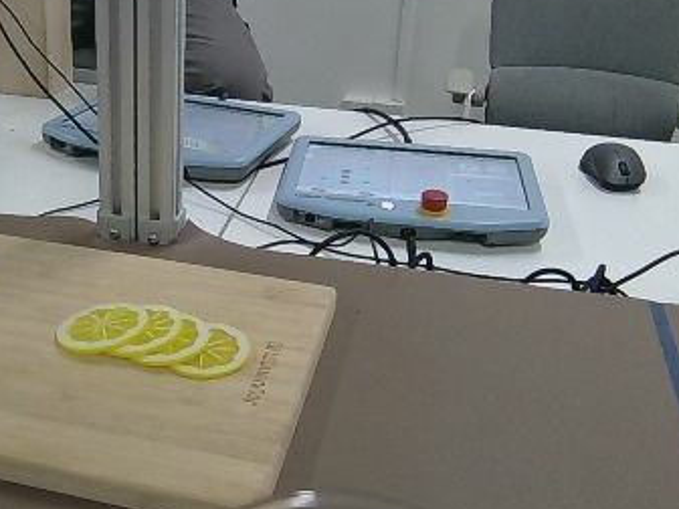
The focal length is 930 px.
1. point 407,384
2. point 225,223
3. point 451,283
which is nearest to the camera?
point 407,384

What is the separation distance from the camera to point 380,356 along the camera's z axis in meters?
0.641

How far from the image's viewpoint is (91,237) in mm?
736

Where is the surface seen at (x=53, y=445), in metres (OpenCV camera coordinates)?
(-0.155, 0.104, 0.502)

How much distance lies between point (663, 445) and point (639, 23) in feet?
5.553

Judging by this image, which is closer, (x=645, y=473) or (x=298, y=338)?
(x=645, y=473)

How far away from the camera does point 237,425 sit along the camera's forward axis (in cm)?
53.1

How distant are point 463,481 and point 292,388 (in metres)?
0.111

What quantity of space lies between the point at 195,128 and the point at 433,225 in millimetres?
379

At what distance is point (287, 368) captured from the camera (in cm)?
58.7

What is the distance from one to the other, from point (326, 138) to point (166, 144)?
0.539 meters

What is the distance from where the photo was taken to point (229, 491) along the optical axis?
48.5cm

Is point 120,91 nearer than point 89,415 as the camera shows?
No

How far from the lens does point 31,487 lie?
49.5 cm

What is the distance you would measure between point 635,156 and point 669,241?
0.609 feet

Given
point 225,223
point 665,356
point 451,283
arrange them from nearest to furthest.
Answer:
point 665,356
point 451,283
point 225,223

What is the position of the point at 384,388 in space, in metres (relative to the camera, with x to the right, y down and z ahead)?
(0.028, 0.085, 0.608)

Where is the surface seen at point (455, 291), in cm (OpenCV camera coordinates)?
(8.8, 2.8, 73.0)

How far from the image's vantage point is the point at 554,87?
83.56 inches

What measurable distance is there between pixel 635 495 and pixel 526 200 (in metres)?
0.577

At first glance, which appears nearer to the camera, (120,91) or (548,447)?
(548,447)

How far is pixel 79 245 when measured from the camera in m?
0.725

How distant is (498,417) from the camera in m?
0.594
